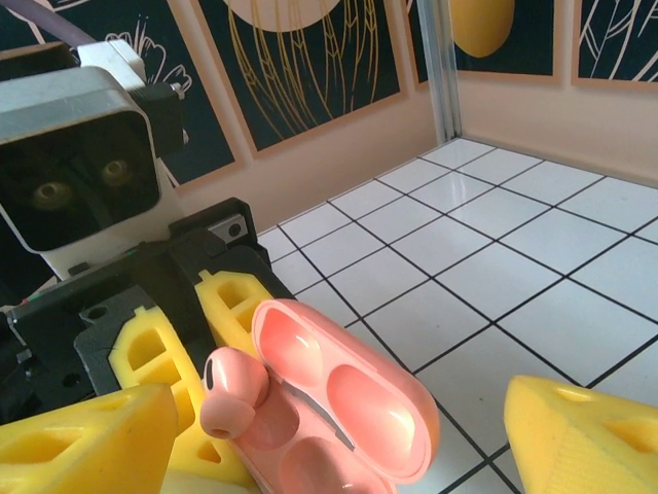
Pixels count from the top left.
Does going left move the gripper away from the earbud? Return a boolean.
False
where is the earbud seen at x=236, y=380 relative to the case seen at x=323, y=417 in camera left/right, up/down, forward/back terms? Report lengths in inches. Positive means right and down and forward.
(-0.8, -0.3, 0.1)
